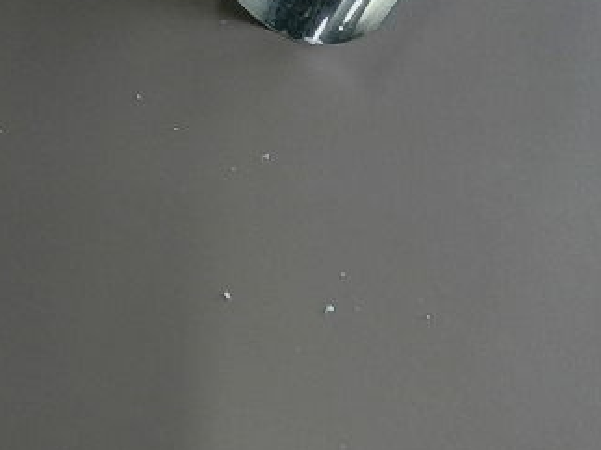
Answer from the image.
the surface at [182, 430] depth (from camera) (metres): 0.333
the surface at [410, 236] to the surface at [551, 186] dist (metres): 0.058
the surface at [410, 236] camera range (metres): 0.329
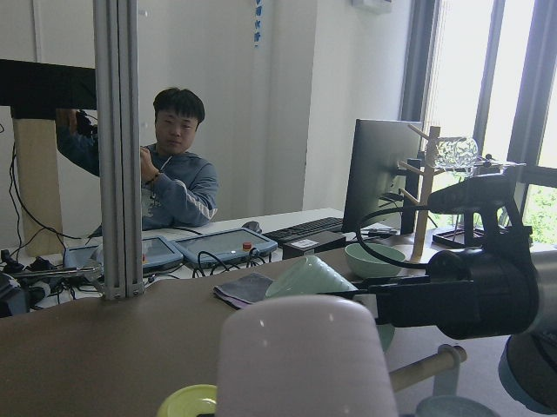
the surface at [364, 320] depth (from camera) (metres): 0.141
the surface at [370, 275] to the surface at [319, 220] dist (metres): 0.840
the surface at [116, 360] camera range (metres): 0.565
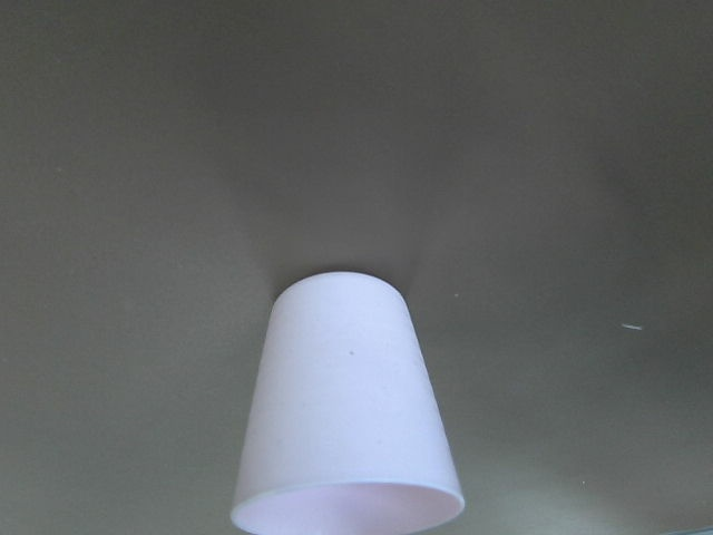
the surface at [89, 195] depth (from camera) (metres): 0.169
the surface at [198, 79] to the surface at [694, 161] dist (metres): 0.157
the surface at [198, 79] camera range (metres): 0.139
